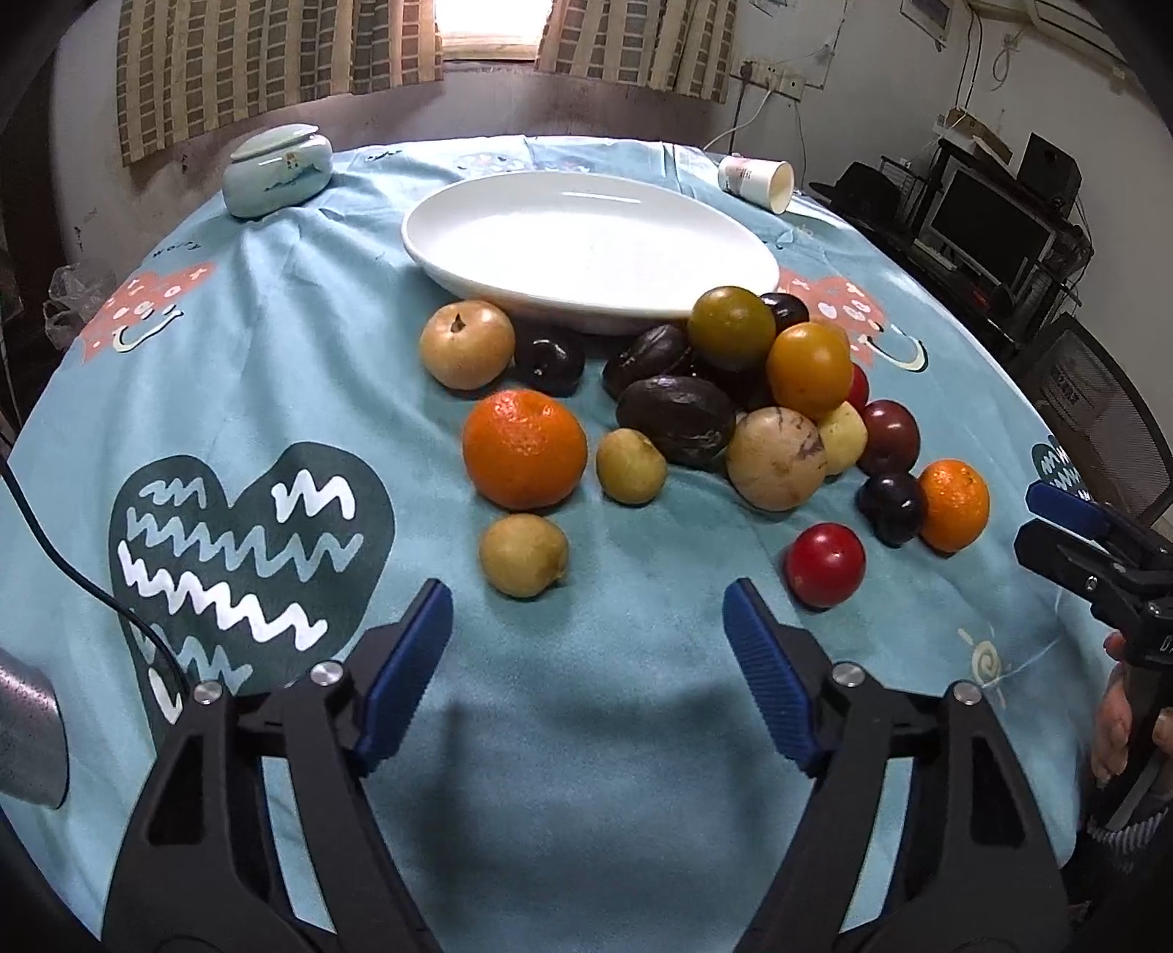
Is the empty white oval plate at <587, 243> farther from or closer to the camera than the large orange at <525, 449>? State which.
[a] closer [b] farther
b
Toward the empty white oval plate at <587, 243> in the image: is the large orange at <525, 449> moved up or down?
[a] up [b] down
a
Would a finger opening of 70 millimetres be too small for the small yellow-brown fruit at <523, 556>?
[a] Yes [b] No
b
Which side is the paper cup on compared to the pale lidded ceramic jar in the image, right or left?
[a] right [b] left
a
